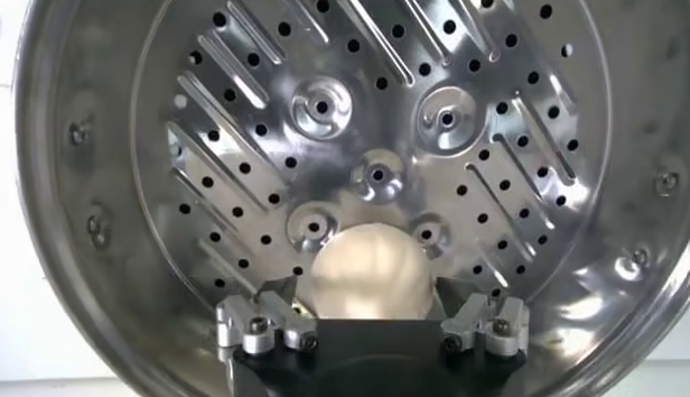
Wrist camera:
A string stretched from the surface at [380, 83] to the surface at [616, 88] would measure 13.1 centimetres.
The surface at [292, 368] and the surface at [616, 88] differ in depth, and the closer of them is the surface at [292, 368].
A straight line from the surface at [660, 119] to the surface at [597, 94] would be 3.4 centimetres long.
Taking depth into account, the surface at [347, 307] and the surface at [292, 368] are 9.2 centimetres apart.
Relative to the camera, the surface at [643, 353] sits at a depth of 18.2 centimetres.
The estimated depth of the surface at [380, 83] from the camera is 20.2 centimetres.
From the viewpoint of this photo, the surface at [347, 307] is 22.6 centimetres away.
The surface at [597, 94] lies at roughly 20.5 centimetres from the camera.
